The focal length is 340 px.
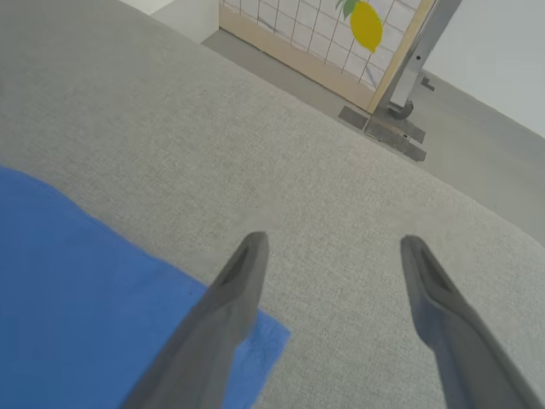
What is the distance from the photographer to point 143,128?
1.018 ft

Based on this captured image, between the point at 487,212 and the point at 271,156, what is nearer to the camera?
the point at 271,156

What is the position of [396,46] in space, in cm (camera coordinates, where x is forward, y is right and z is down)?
(72.6, 27.6, -35.3)

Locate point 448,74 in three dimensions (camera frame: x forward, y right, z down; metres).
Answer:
(0.869, 0.479, -0.357)

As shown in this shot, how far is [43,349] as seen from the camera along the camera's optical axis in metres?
0.219

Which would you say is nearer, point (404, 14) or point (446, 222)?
point (446, 222)

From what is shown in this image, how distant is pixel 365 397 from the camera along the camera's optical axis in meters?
0.230

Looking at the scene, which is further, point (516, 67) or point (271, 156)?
point (516, 67)

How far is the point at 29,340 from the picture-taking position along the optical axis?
0.220 meters

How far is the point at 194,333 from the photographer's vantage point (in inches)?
2.93

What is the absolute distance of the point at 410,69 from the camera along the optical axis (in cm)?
85.4

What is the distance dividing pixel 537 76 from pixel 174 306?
956 mm

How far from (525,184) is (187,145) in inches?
39.97

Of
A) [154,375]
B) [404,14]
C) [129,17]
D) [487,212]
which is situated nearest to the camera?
[154,375]

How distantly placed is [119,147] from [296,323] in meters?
0.201

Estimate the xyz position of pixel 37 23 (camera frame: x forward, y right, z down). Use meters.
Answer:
(0.356, -0.226, -0.175)

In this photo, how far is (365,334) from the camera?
0.250 m

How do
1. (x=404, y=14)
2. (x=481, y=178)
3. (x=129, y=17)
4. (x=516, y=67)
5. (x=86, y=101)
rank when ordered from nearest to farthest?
(x=86, y=101) → (x=129, y=17) → (x=404, y=14) → (x=516, y=67) → (x=481, y=178)

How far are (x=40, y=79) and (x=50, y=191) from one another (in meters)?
0.118

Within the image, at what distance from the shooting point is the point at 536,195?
893 mm

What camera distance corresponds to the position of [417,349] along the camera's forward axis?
0.251m

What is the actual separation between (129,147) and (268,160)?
11.5 centimetres

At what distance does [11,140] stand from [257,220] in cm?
19.6
